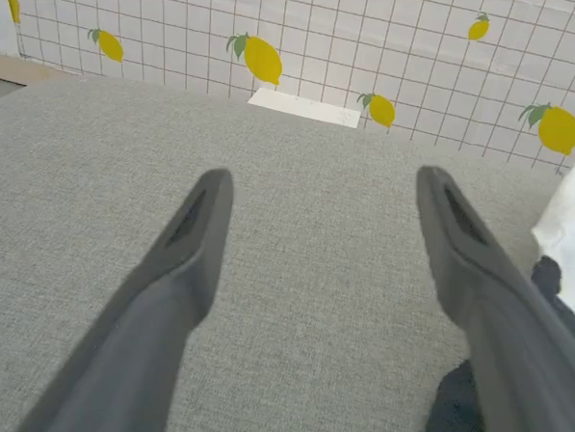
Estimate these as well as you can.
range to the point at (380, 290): 27.7 centimetres
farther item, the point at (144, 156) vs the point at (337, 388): the point at (144, 156)
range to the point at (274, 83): 98.2 centimetres
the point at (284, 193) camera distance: 34.1 centimetres
